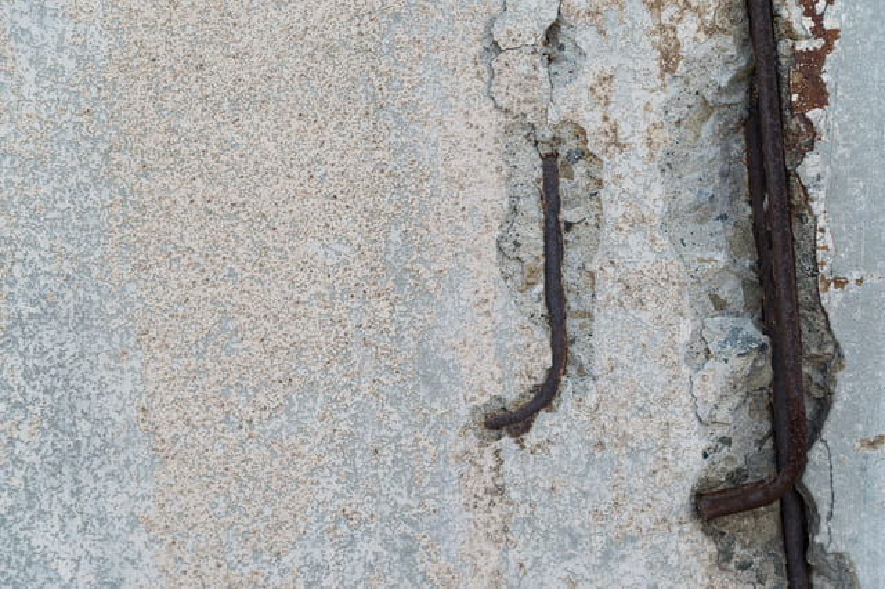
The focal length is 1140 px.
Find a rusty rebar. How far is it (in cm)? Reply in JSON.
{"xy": [549, 300], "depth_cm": 65.0}
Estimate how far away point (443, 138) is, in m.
0.65
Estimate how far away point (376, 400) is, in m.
0.64
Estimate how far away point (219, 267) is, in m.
0.63
